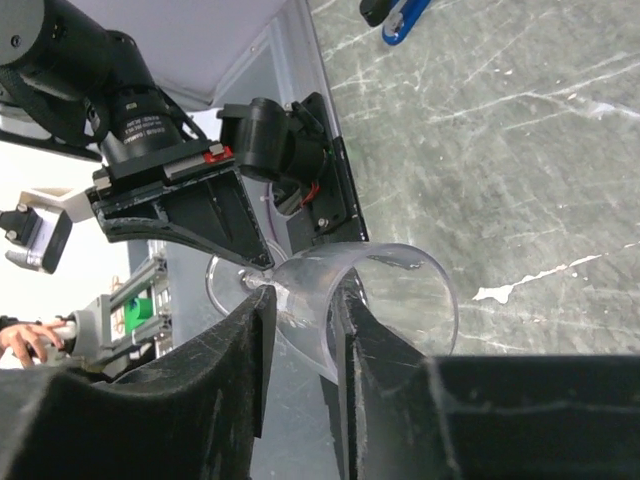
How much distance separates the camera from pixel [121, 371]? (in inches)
43.6 in
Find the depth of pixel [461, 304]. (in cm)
42.4 cm
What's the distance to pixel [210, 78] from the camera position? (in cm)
80.9 cm
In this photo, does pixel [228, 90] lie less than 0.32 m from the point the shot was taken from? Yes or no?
no
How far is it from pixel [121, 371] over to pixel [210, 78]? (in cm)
76.6 cm
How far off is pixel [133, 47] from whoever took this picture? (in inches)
13.0 in
